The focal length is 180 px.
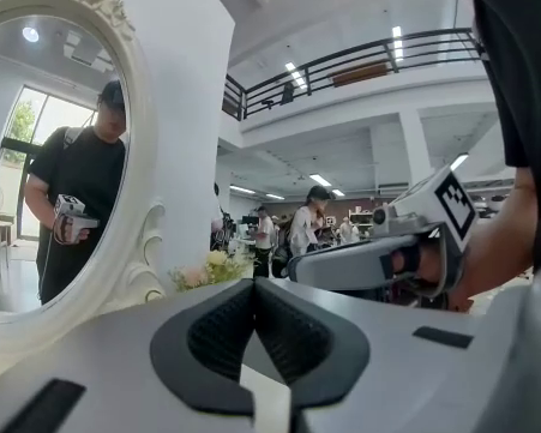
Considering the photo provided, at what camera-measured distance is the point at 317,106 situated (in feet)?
7.222

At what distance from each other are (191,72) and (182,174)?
0.296m

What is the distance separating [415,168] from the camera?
1.549 m

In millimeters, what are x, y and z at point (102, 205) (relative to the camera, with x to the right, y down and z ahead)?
(-287, -11, 237)

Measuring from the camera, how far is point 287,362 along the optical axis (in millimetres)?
84

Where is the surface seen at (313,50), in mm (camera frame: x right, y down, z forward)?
(967, -3350, 2790)

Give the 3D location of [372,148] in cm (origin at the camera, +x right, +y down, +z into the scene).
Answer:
(181.0, -115.7, 283.2)

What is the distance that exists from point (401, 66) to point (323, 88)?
4.045ft

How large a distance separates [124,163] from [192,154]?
0.600 feet

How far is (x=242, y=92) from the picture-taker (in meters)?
3.000

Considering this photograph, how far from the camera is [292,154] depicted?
3.618 metres

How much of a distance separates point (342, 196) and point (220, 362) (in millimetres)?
5251

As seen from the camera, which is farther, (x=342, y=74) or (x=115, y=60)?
(x=342, y=74)

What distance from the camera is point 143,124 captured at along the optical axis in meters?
0.264

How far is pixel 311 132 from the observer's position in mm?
2391

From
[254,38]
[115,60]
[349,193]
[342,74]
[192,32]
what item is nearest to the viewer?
[115,60]

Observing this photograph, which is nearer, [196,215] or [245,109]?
[196,215]

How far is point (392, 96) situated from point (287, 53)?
272.7cm

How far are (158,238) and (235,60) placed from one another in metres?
4.574

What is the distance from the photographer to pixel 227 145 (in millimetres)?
2788

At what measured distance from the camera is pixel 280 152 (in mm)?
3563

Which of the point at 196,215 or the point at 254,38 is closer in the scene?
the point at 196,215

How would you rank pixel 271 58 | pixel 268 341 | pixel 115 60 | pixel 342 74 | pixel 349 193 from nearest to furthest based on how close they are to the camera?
1. pixel 268 341
2. pixel 115 60
3. pixel 342 74
4. pixel 271 58
5. pixel 349 193
